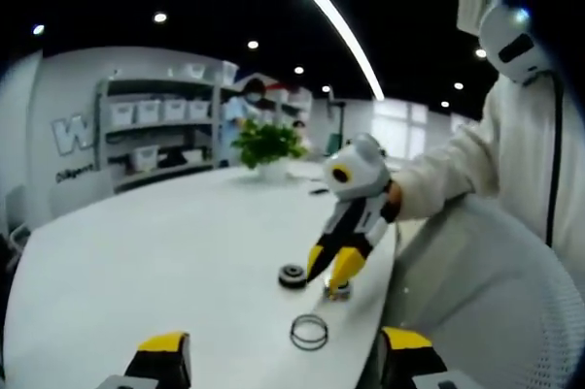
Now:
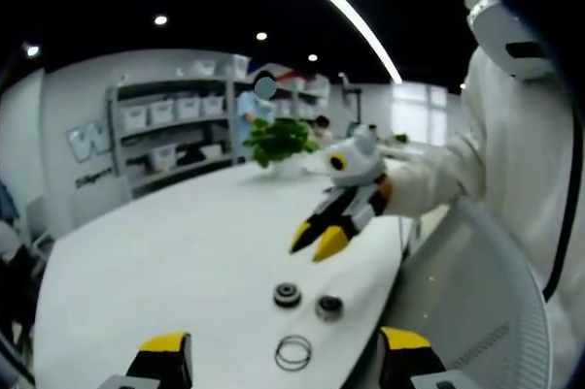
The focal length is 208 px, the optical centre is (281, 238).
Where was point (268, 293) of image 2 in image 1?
[272, 277]
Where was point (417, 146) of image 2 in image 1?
[395, 162]
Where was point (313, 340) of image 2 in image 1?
[327, 318]
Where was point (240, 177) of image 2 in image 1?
[227, 177]
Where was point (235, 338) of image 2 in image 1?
[243, 320]
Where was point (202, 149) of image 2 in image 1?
[184, 153]
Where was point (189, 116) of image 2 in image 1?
[175, 118]
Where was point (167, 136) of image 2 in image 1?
[150, 137]
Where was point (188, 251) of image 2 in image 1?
[179, 239]
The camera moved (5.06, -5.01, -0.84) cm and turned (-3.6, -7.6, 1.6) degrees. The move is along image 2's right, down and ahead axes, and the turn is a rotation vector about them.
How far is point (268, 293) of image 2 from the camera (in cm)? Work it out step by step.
Match in image 1: (272, 277)
Lens distortion: small
Corrected for the turn = (272, 277) rotated by (3.6, 7.6, -1.6) degrees = (301, 264)
Shift in x = 301 - 268 = 33 px
Pixels from centre = 301 - 281 = 20 px
Depth = (focal length · move right - pixels from centre · move ahead) / shift = (208 · 5.06 - 20 · (-0.84)) / 33 = (1052.48 - (-16.8)) / 33 = 1069.28 / 33 = 32.4 cm
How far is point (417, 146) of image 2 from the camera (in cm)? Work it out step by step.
Match in image 1: (395, 162)
Lens distortion: too large to triangulate
Depth ≈ 365.9 cm
